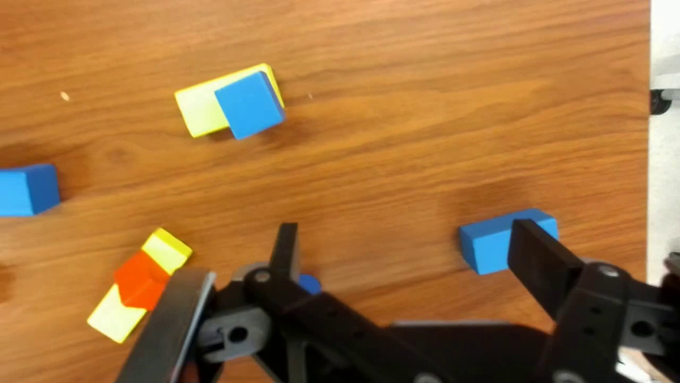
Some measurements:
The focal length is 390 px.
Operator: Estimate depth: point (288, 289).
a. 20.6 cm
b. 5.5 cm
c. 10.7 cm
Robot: c. 10.7 cm
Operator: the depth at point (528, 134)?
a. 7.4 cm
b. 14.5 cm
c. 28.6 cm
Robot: c. 28.6 cm
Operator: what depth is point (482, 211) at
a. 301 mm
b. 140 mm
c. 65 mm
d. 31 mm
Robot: a. 301 mm
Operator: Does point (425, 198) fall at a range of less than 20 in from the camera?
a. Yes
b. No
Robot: a. Yes
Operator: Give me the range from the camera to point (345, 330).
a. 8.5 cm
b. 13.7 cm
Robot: a. 8.5 cm
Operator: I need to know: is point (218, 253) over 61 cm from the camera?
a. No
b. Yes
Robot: a. No
